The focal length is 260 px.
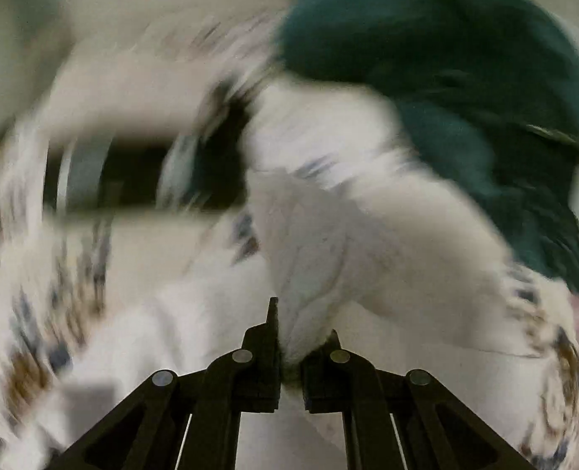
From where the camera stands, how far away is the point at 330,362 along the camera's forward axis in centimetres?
7.4

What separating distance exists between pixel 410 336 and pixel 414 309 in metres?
0.018

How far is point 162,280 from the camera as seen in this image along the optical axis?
6.77 inches

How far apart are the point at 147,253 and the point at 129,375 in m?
0.095

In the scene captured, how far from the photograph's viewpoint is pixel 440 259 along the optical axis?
0.484ft

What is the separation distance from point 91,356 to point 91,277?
6.6cm

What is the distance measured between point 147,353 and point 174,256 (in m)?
0.075

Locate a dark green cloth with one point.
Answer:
[459,93]

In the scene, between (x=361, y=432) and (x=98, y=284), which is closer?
(x=361, y=432)

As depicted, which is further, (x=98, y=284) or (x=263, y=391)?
(x=98, y=284)

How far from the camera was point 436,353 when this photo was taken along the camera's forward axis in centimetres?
14.7

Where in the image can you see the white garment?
(313,248)

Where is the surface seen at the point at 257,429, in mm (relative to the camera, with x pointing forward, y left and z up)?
(126, 20, -121)

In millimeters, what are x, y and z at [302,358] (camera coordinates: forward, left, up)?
(81, -4, -43)

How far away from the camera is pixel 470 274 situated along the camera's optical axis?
14.6 cm

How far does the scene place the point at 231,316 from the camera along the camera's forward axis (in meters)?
0.162

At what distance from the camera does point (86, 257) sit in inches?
6.81

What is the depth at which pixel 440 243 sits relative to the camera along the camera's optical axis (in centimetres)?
14.7

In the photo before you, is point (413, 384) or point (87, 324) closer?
point (413, 384)
